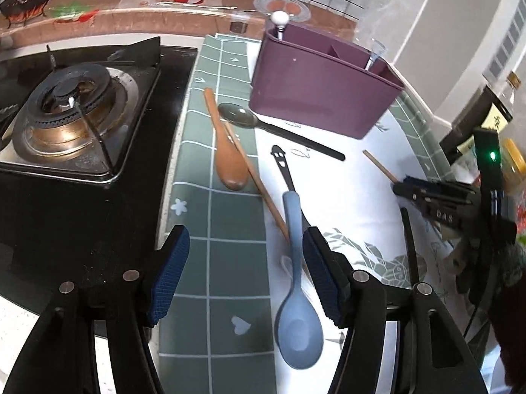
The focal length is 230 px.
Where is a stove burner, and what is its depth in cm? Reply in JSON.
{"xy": [87, 83], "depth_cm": 21.8}
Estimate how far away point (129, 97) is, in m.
0.250
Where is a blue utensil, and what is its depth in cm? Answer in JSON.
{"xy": [299, 336], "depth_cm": 14.1}
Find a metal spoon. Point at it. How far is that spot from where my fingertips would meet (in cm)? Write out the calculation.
Where the fingertips would meet: pixel (244, 229), depth ≈ 13.1 cm
Metal spoon: pixel (234, 113), depth ≈ 27.8 cm
Ahead = object depth - fingertip depth = 27.8 - 13.1 = 14.7 cm
Right of the fingertips ≈ -1.2 cm
Down from the fingertips ≈ -10.2 cm
Straight-line distance = √(ahead² + right² + down²) = √(14.7² + (-1.2)² + (-10.2)²) = 17.9 cm
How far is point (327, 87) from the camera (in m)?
0.248
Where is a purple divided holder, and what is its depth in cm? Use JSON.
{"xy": [310, 77], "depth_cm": 24.1}
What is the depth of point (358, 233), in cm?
21.5
